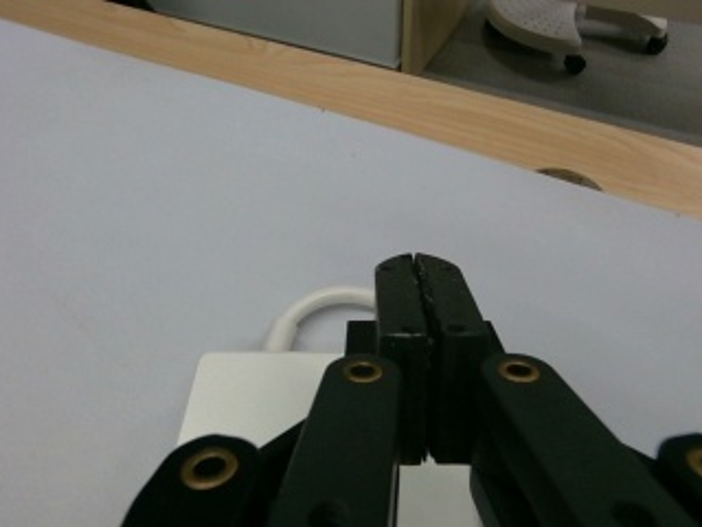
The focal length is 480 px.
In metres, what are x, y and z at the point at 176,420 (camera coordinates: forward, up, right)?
(0.171, -0.055, -0.061)

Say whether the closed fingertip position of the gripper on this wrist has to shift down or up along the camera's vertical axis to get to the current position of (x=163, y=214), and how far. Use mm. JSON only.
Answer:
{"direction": "up", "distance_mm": 31}

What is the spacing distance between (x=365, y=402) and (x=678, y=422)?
0.15 m

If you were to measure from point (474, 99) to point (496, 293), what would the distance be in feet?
0.62

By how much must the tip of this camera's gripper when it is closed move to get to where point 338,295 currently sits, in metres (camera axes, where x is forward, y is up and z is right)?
(0.081, -0.006, -0.019)

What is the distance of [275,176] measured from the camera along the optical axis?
0.836 feet

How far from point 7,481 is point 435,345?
160 mm

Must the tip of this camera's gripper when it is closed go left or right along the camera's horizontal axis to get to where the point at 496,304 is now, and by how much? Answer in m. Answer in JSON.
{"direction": "right", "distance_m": 0.048}

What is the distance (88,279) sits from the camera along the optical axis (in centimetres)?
21.3

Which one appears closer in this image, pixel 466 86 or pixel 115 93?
pixel 115 93

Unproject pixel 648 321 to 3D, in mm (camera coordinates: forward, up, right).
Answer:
(190, -24, 122)

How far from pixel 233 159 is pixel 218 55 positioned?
0.17m

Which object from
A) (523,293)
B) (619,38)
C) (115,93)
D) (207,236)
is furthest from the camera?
(619,38)

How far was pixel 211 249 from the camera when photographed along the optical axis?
0.22 metres

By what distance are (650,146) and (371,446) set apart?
322 millimetres

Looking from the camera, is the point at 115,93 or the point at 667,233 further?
the point at 115,93

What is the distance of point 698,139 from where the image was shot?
1.29 m

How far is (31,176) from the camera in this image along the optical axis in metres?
0.26

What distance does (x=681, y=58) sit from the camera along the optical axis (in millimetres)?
1580

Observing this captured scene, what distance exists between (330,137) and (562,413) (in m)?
0.24

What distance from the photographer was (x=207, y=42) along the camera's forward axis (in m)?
0.40

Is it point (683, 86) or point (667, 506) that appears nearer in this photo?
point (667, 506)

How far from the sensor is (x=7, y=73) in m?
0.33

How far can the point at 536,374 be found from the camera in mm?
68

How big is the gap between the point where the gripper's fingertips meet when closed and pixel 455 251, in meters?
0.11

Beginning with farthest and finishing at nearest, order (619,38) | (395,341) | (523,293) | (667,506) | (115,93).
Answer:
(619,38)
(115,93)
(523,293)
(395,341)
(667,506)

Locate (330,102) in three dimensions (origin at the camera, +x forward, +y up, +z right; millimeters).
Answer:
(339, 114, -14)
